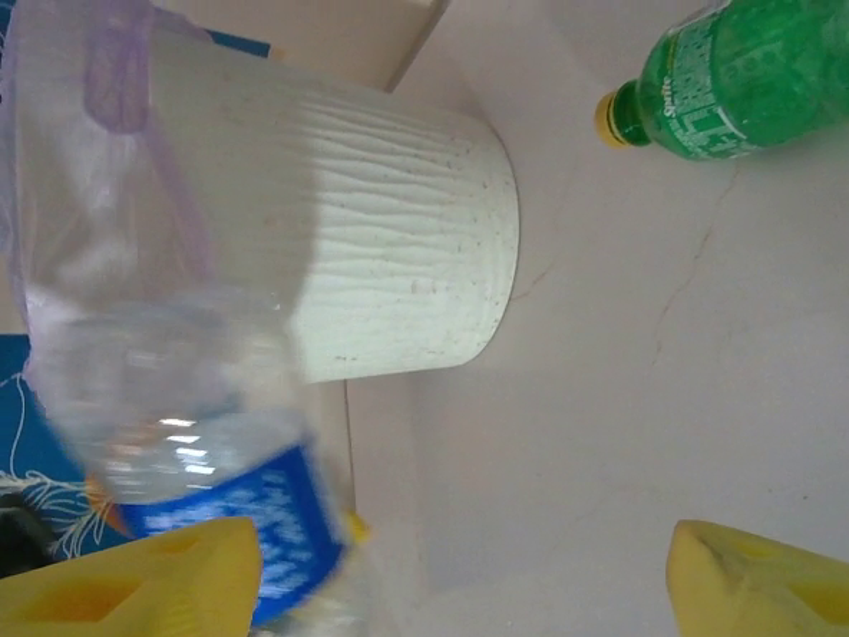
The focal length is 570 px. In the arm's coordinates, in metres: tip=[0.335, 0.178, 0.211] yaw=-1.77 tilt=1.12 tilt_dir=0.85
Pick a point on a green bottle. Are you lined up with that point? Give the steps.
Green bottle: at (750, 75)
Spot straight below the gripper: right of the picture
Offset right in the picture ~ -0.042 m
Offset up in the picture ~ 0.129 m
Picture right, in the arm's axes = (cos(yaw), sin(yaw)) = (cos(-1.77), sin(-1.77)) = (-0.198, -0.980)
Picture up, in the arm's axes = (-sin(yaw), cos(yaw)) = (0.980, -0.198)
Move = offset right * picture right + offset up * picture up = -0.042 * (-0.198, -0.980) + 0.129 * (0.980, -0.198) = (0.135, 0.016) m
Target = tip + move = (0.335, 0.178) + (0.135, 0.016) = (0.470, 0.194) m
Length of the move = sqrt(0.135**2 + 0.016**2) = 0.136 m
Lined up (within 0.02 m)? 0.136 >= 0.02, so no
